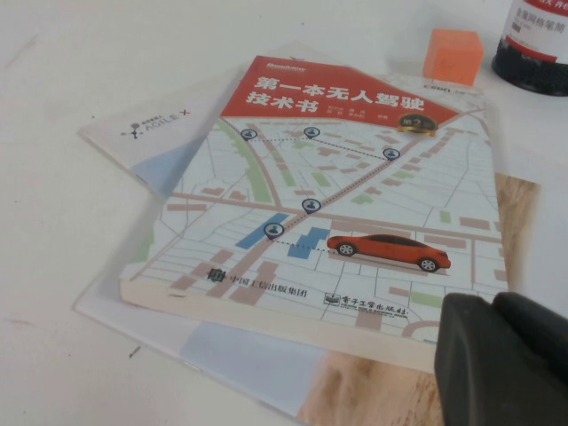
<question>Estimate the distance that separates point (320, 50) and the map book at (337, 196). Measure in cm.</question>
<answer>23.9</answer>
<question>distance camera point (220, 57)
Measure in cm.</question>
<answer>48.9</answer>
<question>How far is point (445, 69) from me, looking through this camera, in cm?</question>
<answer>44.3</answer>
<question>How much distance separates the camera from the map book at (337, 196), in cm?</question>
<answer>31.7</answer>
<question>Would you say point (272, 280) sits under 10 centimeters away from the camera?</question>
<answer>no</answer>
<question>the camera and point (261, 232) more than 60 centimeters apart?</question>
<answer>no</answer>
